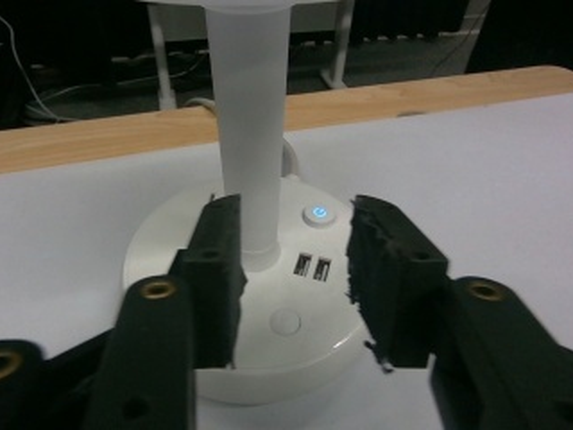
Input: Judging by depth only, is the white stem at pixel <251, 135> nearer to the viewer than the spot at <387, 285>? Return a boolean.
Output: false
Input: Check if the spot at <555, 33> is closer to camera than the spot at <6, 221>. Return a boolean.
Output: false
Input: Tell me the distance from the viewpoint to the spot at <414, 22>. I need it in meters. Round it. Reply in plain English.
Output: Approximately 2.18 m.
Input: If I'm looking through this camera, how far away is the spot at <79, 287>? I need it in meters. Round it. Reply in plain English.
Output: That's 0.19 m.
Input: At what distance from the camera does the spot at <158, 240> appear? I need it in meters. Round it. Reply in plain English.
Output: The spot at <158, 240> sits about 0.18 m away.
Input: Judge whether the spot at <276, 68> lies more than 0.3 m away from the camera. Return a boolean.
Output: false
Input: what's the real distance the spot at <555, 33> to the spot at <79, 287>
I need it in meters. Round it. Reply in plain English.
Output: approx 1.01 m
